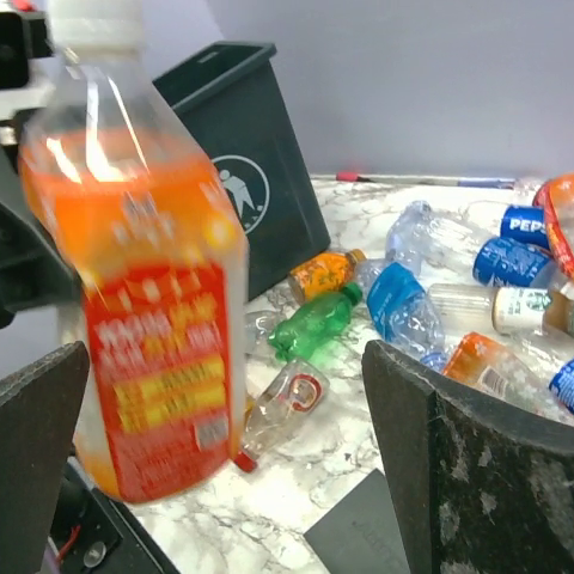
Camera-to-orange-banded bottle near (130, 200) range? Maybe 5.6 inches.
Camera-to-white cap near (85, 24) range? Maybe 6.3 inches.
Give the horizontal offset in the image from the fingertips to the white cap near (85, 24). Should be 1.9 inches to the left.
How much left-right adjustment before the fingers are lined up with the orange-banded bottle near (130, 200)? Best guess: 1.1 inches to the left.
